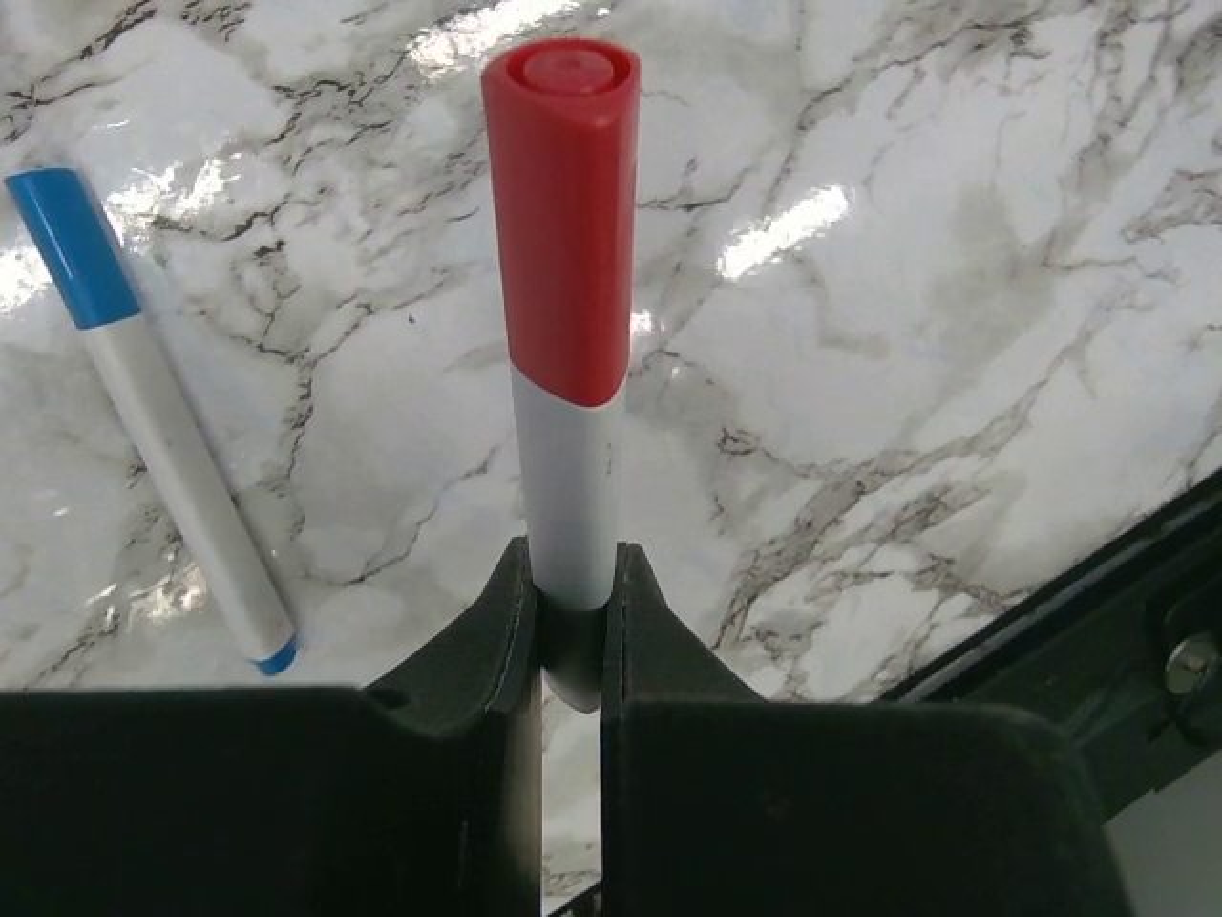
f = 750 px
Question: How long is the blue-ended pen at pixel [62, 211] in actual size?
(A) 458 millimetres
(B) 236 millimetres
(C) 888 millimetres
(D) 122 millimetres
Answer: D

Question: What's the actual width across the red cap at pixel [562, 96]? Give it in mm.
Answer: 12 millimetres

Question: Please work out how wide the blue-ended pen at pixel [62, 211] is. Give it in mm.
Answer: 13 millimetres

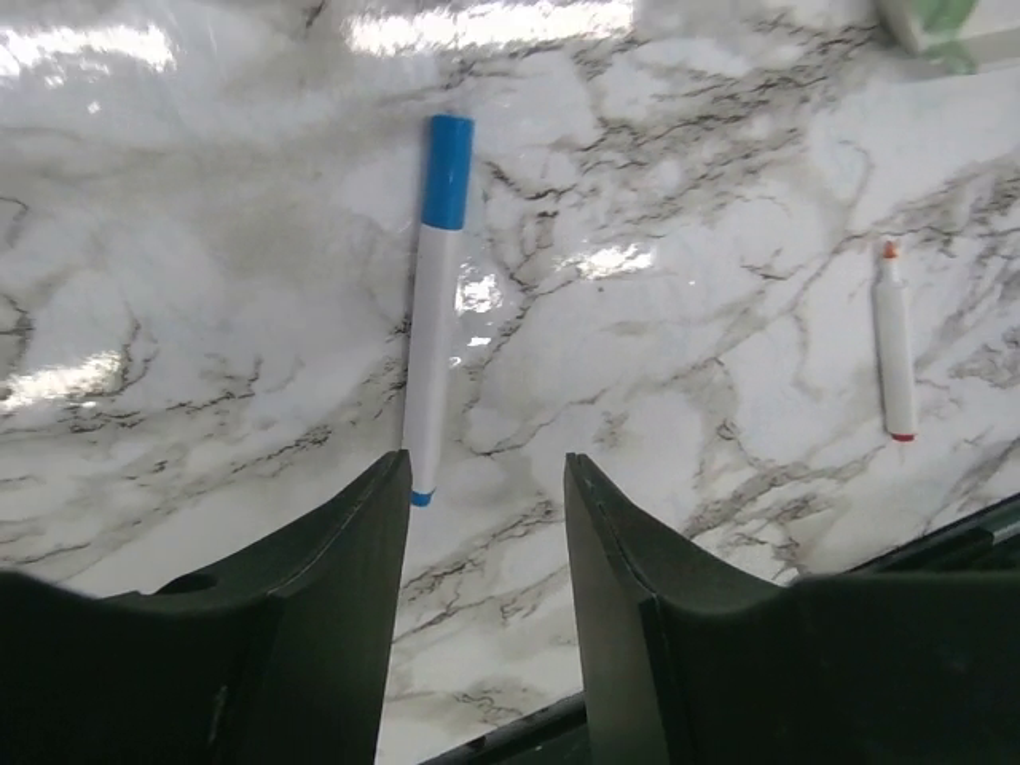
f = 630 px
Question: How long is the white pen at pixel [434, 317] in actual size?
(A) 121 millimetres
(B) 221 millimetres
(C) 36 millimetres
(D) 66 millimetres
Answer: A

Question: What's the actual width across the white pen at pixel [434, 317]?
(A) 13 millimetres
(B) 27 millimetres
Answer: A

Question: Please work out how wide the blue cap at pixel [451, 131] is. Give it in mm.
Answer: 11 millimetres

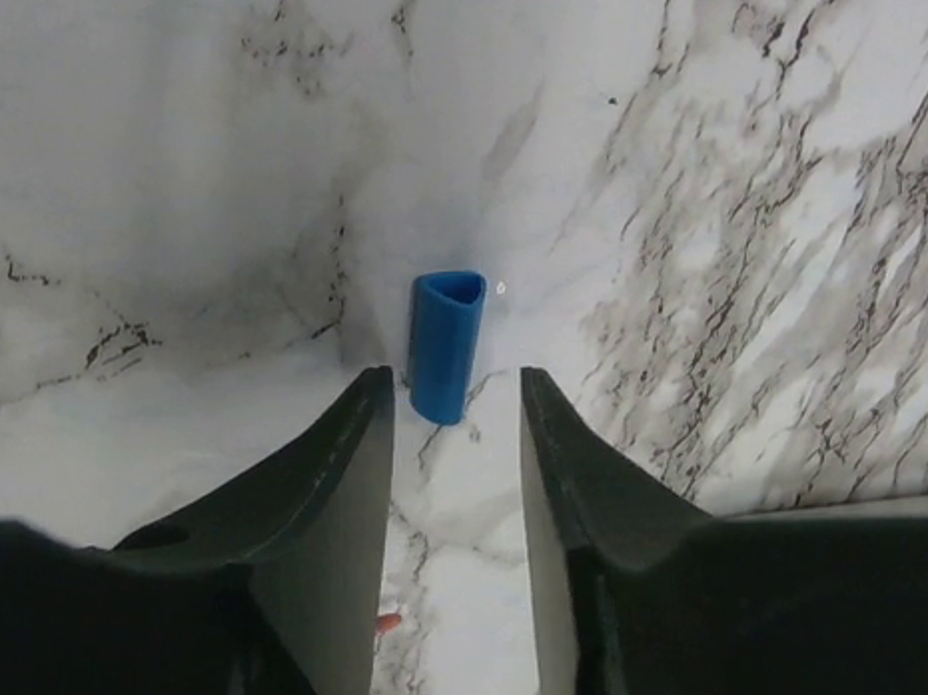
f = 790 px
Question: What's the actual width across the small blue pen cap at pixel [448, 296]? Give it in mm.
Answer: 12 millimetres

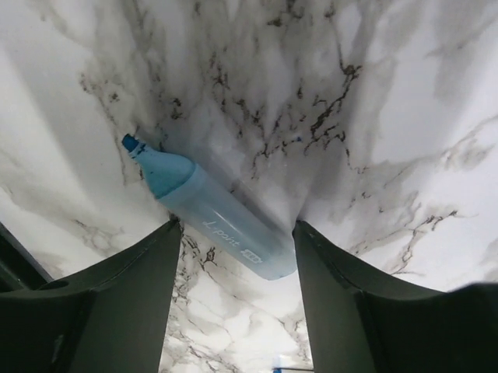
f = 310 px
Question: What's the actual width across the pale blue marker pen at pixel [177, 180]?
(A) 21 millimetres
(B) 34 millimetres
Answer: A

